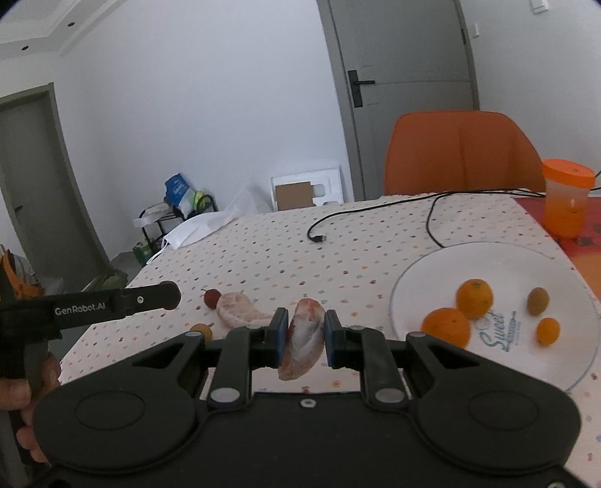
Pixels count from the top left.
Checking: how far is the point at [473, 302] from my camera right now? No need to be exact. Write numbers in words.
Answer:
Twenty-one centimetres
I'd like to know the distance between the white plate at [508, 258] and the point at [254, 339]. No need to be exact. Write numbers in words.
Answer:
Twenty-nine centimetres
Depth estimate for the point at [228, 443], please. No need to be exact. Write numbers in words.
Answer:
Four centimetres
